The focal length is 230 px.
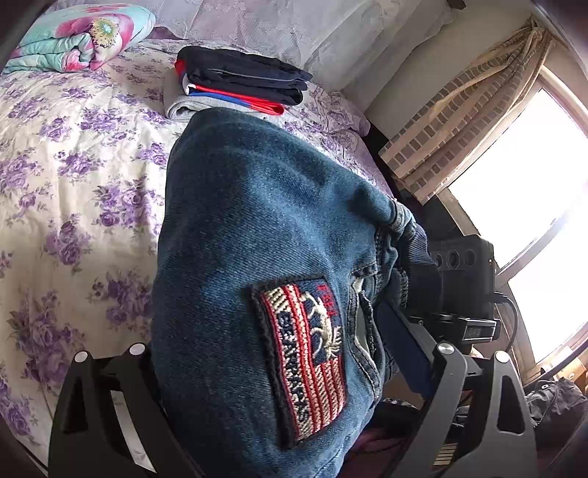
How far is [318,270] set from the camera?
8.1 centimetres

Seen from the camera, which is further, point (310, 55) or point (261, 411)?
point (310, 55)

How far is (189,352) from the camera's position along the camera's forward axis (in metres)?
0.057

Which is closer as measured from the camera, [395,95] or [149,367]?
[149,367]

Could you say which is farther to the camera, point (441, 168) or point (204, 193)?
point (441, 168)

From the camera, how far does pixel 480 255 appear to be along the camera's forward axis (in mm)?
159

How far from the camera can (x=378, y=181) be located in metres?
0.829

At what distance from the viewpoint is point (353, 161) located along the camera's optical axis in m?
0.779

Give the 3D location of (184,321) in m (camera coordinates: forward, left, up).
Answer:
(0.060, 0.033, -0.025)

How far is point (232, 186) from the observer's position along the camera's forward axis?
0.074 metres

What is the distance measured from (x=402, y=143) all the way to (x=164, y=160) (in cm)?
83.2

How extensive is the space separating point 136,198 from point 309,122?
705 mm

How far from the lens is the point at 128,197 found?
0.578 feet

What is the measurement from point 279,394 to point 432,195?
37.88 inches

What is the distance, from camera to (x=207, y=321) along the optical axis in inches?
2.39

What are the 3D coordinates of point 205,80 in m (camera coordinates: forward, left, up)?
(0.270, 0.135, 0.252)

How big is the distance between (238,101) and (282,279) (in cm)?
38.4

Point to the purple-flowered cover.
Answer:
(74,177)
